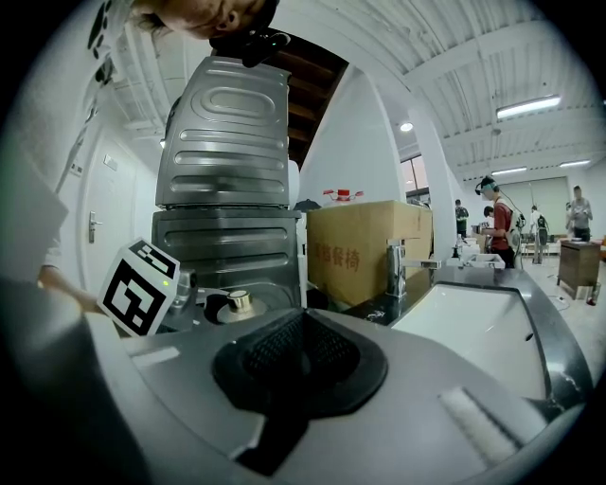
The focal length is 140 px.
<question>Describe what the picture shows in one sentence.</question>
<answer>A fisheye view of a bright indoor room with a sink and tap on the right, a large cardboard box and ridged metallic panels in the middle, a cube with black-and-white markers on the left, and several people in the background.</answer>
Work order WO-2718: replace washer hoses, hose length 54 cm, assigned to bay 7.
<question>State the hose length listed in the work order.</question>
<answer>54 cm</answer>
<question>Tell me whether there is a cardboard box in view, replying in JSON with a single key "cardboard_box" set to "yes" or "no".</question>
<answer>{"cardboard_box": "yes"}</answer>
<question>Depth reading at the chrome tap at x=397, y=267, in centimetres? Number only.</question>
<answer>35.8</answer>
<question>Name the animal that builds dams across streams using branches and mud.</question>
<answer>The beaver</answer>
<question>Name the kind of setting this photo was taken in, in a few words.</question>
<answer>A large indoor workspace with white walls</answer>
